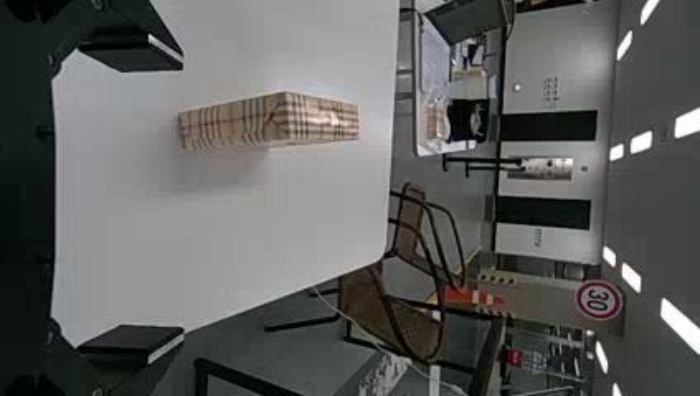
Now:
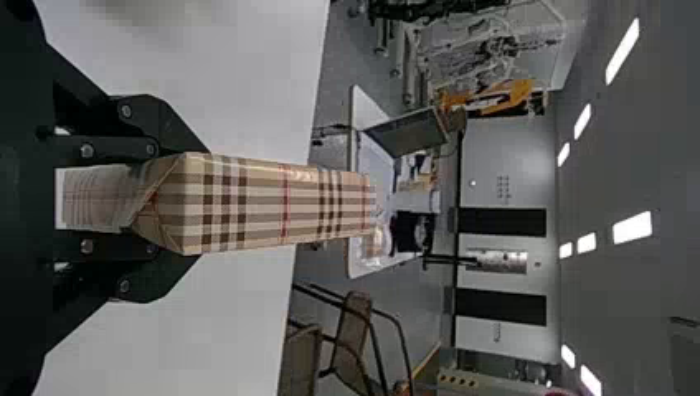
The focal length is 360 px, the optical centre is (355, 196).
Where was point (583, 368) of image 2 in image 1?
[624, 266]
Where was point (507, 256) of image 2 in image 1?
[552, 163]
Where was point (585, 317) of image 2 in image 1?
[631, 218]
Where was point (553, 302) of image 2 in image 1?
[598, 206]
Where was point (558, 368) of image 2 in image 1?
[598, 268]
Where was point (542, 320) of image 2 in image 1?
[585, 224]
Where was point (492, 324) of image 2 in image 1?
[533, 229]
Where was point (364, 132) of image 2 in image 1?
[425, 15]
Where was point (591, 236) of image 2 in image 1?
[647, 135]
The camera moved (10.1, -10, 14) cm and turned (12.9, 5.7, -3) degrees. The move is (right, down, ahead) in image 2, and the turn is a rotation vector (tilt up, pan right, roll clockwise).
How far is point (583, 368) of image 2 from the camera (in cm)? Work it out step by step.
Match in image 1: (624, 266)
Lens distortion: small
With the camera's turn undone = (624, 266) rotated by (-12.9, -5.7, 3) degrees = (583, 361)
Shift in y = 361 − 368 = -7 px, too small to triangulate
Estimated depth ≈ 626.8 cm
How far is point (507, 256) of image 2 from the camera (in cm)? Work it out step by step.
Match in image 1: (552, 163)
Lens distortion: small
With the camera's turn undone = (552, 163) rotated by (-12.9, -5.7, 3) degrees = (508, 253)
Shift in y = 253 − 256 = -3 px, too small to triangulate
Estimated depth ≈ 921.9 cm
